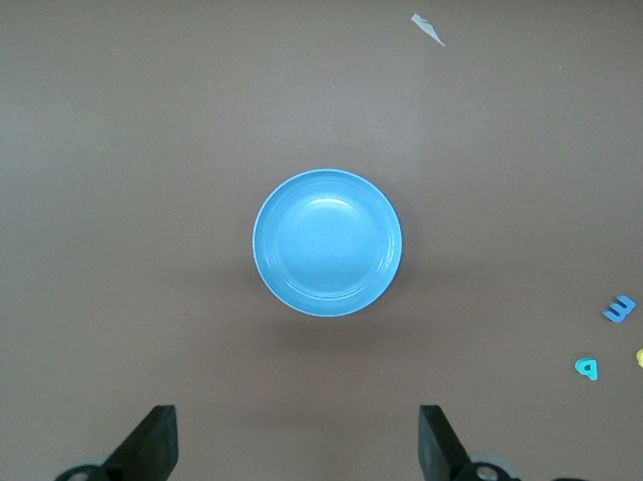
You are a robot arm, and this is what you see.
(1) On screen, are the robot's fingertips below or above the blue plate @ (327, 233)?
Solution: Below.
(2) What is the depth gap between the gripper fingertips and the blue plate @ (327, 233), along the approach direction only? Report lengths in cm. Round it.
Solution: About 40 cm.
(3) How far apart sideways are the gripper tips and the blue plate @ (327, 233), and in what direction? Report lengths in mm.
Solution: Right by 13 mm.
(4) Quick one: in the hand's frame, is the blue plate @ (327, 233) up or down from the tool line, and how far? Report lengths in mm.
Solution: Up by 62 mm.
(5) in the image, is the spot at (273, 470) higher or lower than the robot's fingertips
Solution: Lower.
